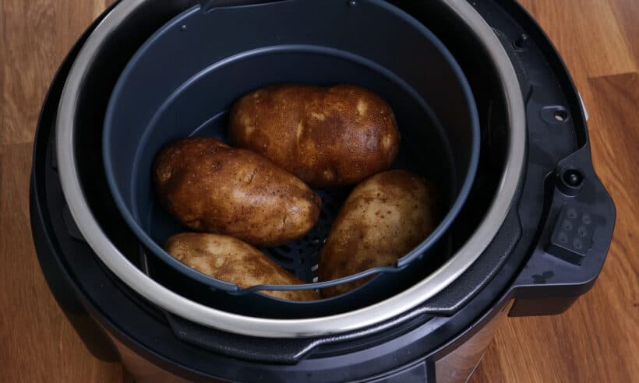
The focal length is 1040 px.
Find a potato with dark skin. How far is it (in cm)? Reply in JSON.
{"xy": [318, 131], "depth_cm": 63.7}
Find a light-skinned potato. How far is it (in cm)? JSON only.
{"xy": [234, 262], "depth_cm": 58.9}
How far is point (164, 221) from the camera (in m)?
0.660
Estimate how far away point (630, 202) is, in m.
0.753
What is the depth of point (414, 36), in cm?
62.6
